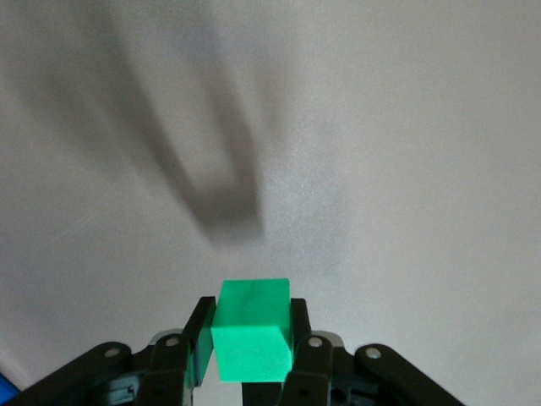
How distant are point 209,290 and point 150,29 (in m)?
0.17

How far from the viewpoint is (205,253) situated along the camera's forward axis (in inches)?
8.81

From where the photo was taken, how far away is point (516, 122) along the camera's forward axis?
0.19 meters

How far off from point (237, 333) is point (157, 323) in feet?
0.49

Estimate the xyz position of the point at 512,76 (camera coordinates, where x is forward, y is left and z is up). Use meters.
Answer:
(0.177, -0.131, 0.071)

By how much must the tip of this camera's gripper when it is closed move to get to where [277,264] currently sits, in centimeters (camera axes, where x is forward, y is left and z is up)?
(7.0, -1.4, 2.1)

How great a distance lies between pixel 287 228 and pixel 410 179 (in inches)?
3.33

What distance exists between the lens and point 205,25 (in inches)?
6.00

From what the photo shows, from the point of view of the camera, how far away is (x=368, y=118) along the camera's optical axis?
7.21 inches

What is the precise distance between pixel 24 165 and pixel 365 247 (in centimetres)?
21.6

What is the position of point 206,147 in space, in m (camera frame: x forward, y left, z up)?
(0.183, 0.037, 0.033)

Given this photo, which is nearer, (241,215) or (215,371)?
(241,215)

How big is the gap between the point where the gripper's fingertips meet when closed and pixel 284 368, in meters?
0.03

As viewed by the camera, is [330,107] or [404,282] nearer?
[330,107]

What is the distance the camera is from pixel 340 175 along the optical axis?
201 mm

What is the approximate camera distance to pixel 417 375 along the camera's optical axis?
0.10 meters

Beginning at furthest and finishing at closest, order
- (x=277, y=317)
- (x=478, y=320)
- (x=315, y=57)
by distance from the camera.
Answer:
(x=478, y=320) → (x=315, y=57) → (x=277, y=317)

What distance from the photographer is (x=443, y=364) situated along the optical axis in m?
0.31

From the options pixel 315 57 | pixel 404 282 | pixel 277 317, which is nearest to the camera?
pixel 277 317

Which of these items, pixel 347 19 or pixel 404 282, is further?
pixel 404 282

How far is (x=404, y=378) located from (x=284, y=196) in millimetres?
128

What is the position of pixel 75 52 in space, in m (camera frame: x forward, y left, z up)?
(0.154, 0.094, 0.073)

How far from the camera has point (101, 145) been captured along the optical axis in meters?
0.18

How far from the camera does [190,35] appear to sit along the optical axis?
0.15 metres

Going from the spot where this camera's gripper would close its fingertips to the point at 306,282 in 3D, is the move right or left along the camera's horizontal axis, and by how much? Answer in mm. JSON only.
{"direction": "right", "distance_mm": 35}

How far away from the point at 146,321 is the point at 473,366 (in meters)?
0.31

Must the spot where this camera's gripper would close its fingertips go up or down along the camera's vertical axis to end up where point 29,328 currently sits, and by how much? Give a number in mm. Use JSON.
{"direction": "down", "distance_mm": 28}
